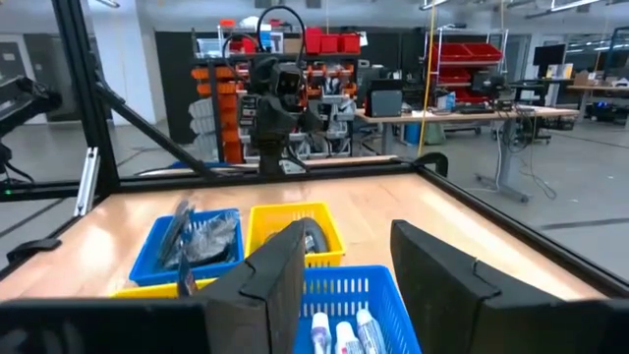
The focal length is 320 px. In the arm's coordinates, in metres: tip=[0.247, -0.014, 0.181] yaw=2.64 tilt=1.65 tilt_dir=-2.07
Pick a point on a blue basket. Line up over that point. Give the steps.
Blue basket: at (144, 275)
Going straight down, the gripper lands: below the picture
Gap right in the picture ≈ -0.187 m
Gap up in the picture ≈ 0.177 m
Picture right, in the arm's axes = (cos(yaw), sin(yaw)) = (cos(2.64), sin(2.64)) = (-0.877, 0.481)
Picture up, in the arm's axes = (-sin(yaw), cos(yaw)) = (-0.481, -0.877)
Move = gap right * picture right + gap up * picture up = -0.187 * (-0.877, 0.481) + 0.177 * (-0.481, -0.877) = (0.079, -0.245) m
Target = tip + move = (0.247, -0.014) + (0.079, -0.245) = (0.326, -0.259) m
Distance to move = sqrt(0.079^2 + (-0.245)^2) = 0.257 m
Lined up already (within 0.02 m)? 0.257 >= 0.02, so no
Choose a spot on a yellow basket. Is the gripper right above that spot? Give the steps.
Yellow basket: at (271, 217)
Going straight down, the gripper lands: below the picture
Gap right in the picture ≈ -0.085 m
Gap up in the picture ≈ 0.346 m
Picture right, in the arm's axes = (cos(yaw), sin(yaw)) = (cos(2.64), sin(2.64)) = (-0.877, 0.481)
Picture up, in the arm's axes = (-sin(yaw), cos(yaw)) = (-0.481, -0.877)
Move = gap right * picture right + gap up * picture up = -0.085 * (-0.877, 0.481) + 0.346 * (-0.481, -0.877) = (-0.092, -0.344) m
Target = tip + move = (0.247, -0.014) + (-0.092, -0.344) = (0.155, -0.358) m
Distance to move = sqrt((-0.092)^2 + (-0.344)^2) = 0.356 m
Lined up (within 0.02 m)? 0.356 >= 0.02, so no
